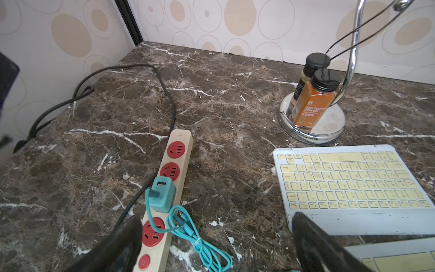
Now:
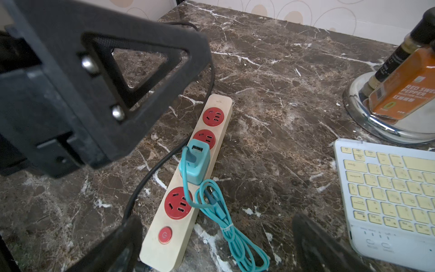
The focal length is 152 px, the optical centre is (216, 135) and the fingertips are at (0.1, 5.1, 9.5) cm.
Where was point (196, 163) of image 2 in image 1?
[161, 196]
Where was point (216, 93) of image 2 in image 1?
[178, 126]
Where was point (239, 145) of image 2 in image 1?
[202, 169]
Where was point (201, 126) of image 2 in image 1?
[166, 160]
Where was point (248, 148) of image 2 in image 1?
[209, 170]
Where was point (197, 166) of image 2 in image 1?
[162, 198]
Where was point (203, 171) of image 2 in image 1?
[169, 200]
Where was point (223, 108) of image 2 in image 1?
[184, 140]
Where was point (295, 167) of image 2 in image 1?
[246, 178]
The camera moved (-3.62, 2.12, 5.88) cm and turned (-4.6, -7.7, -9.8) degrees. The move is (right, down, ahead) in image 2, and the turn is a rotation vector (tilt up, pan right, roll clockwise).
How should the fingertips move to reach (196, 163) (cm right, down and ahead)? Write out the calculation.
In image 1: (161, 196)
Lens distortion: small
Corrected for the turn = (161, 196) rotated by (4.6, 7.7, 9.8) degrees = (176, 172)
Shift in x = 176 − 196 = -20 px
Pixels from centre = 176 − 216 = -40 px
Depth = (focal length × move right − pixels from centre × move ahead) / shift = (152 × (-3.62) − (-40) × 5.88) / (-20) = (-550.24 − (-235.2)) / (-20) = -315.04 / (-20) = 15.8 cm
Right of the camera = (x − centre x) × depth / focal length = (196 − 216) × 15.8 / 152 = -2.1 cm
Down from the camera = (y − centre y) × depth / focal length = (163 − 135) × 15.8 / 152 = 2.9 cm
Offset = (right, down, depth) − fingertips = (-2.1, 2.9, 15.8) − (0.1, 5.1, 9.5) = (-2.2, -2.2, 6.3) cm
Between the fingers? no
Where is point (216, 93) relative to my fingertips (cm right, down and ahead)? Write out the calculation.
In image 1: (178, 126)
Lens distortion: small, but non-square pixels can throw off triangulation
Estimated depth ≈ 32.6 cm
Right of the camera ≈ 0.1 cm
Down from the camera ≈ -8.4 cm
Offset = (right, down, depth) − fingertips = (0.1, -8.4, 32.6) − (0.1, 5.1, 9.5) = (0.0, -13.5, 23.1) cm
Between the fingers? no
